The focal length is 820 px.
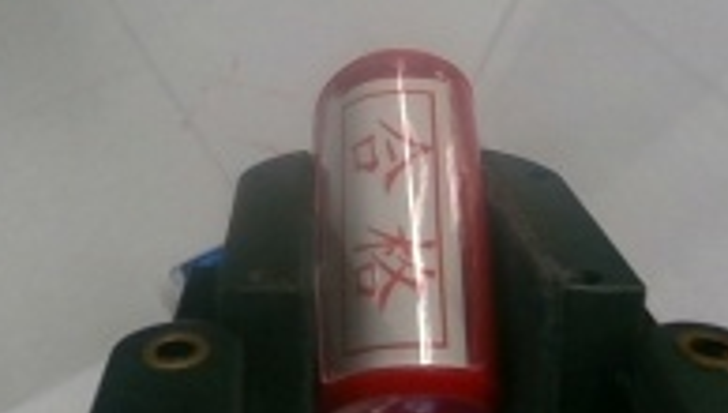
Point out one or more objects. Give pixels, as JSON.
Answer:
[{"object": "red cylindrical stamp", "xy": [399, 167]}]

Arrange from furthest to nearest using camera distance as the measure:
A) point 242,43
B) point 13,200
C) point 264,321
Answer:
point 242,43, point 13,200, point 264,321

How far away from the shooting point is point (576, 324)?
2.82 inches

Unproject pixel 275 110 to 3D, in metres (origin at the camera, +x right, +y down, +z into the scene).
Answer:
(-0.028, -0.031, 0.259)

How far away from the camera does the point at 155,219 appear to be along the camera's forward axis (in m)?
0.233

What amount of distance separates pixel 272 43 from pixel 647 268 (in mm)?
140

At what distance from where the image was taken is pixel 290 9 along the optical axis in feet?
0.944

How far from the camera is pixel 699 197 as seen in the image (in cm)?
24.0

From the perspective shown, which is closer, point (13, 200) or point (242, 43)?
point (13, 200)

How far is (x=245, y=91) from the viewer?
0.866 ft

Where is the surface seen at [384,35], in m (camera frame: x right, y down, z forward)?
(0.007, -0.059, 0.280)

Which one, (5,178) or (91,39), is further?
(91,39)

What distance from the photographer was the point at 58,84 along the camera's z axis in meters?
0.265

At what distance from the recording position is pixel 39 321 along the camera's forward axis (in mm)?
213

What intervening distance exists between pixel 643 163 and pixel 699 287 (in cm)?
4.3

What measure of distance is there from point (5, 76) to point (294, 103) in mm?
99

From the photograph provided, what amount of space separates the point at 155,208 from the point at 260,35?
7.8cm

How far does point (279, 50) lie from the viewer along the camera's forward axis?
10.84 inches
